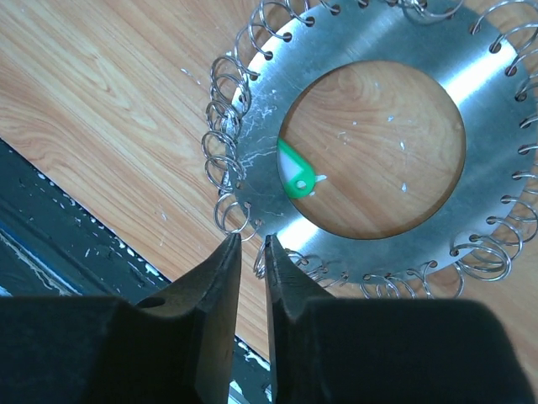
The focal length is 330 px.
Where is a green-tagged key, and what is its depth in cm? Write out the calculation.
Position in the image: (298, 172)
Edge pixels: (293, 148), (302, 196)
Apparent size = sqrt((302 - 293)^2 + (196 - 148)^2) = 49 px
Physical size ≈ 2.6 cm
Depth = focal length * physical size / apparent size = 330 * 2.6 / 49 = 17.5 cm
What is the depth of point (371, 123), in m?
0.15
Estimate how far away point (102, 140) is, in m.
0.20
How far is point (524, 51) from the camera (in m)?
0.13
